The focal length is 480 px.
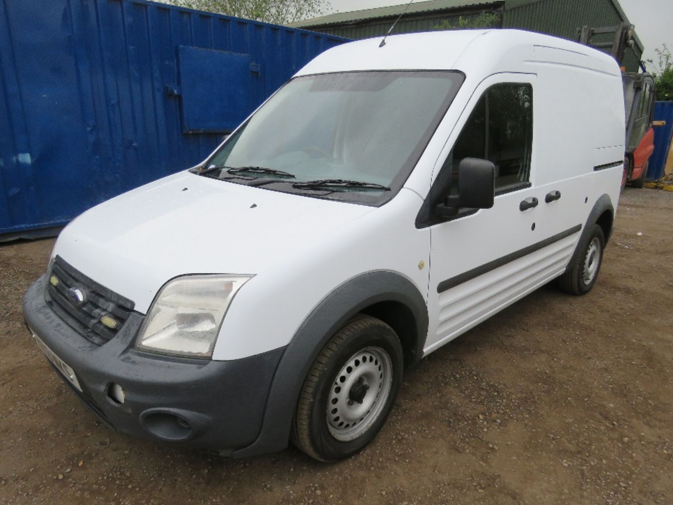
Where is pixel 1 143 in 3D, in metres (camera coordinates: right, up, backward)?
(-3.57, 1.16, -5.24)

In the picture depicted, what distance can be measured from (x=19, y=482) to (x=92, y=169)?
4478 mm

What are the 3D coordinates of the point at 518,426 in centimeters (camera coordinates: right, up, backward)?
(103, -98, -267)

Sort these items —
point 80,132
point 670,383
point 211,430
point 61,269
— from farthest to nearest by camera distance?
1. point 80,132
2. point 670,383
3. point 61,269
4. point 211,430

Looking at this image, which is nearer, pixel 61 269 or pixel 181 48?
pixel 61 269

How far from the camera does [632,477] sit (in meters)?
2.30

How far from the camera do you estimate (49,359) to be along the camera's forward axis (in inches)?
89.2

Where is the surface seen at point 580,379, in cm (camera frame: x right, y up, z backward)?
(164, -85, -316)

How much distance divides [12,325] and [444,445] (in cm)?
329

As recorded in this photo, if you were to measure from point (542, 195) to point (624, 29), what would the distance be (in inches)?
289

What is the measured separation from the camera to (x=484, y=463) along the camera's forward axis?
2.37m

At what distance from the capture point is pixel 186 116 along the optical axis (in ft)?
21.5

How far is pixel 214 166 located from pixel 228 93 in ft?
14.4

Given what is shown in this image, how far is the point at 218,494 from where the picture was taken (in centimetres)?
217

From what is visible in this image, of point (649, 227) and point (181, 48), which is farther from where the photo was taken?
point (649, 227)

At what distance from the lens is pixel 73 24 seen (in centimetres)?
549

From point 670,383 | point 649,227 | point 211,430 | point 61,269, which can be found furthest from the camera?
point 649,227

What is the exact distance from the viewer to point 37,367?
10.3ft

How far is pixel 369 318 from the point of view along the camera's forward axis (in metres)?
2.23

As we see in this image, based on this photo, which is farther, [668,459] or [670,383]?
[670,383]

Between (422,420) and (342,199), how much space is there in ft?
4.45

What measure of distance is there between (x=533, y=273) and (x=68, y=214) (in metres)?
5.21

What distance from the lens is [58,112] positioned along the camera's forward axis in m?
5.55
